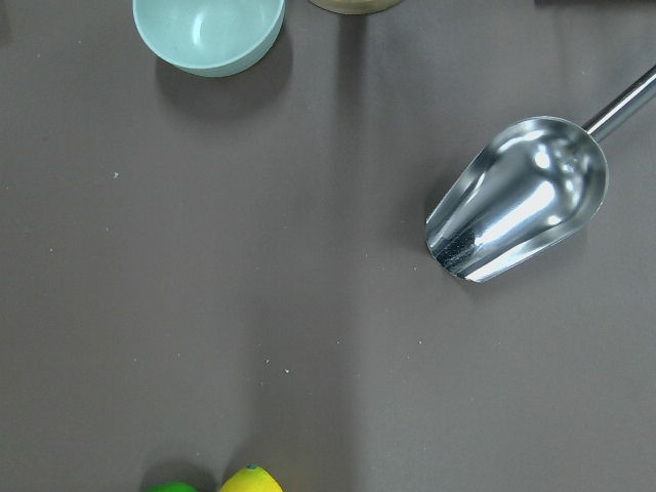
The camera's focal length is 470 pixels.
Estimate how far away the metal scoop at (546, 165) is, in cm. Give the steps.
Actual size ≈ 9.6 cm
Edge pixels: (522, 121), (580, 228)
Size in the image = √((580 - 522)² + (228 - 121)²) = 122 px
Depth = focal length × actual size / size in the image = 470 × 9.6 / 122 = 37.0 cm
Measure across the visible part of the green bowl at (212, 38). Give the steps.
Actual size ≈ 11.4 cm
Edge pixels: (142, 38), (275, 38)
Size in the image = 275 - 142 = 133 px
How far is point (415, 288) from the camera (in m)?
0.411
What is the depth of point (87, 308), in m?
0.445
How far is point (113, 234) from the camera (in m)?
0.450
